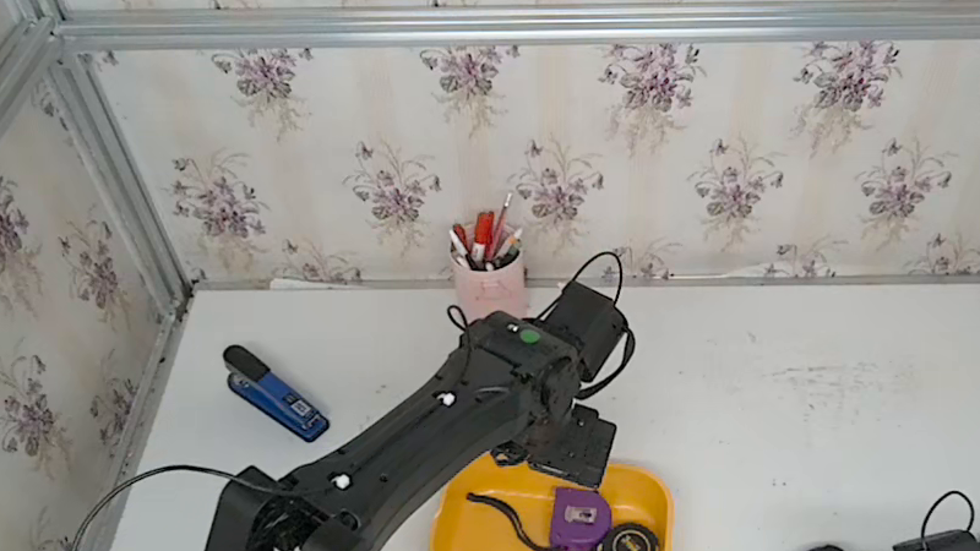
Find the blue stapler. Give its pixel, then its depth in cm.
(256, 385), 108.2 cm
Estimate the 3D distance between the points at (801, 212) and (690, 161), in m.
0.180
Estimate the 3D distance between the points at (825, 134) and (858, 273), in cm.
24.2
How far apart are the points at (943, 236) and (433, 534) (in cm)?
80.8
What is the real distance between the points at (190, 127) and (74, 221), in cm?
17.2
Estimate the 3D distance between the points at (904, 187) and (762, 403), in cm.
34.7
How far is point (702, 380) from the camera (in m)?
1.134
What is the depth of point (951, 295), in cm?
124.6
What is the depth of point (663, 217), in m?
1.198
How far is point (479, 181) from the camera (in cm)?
114.4
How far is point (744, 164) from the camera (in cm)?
114.3
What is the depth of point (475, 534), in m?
0.980
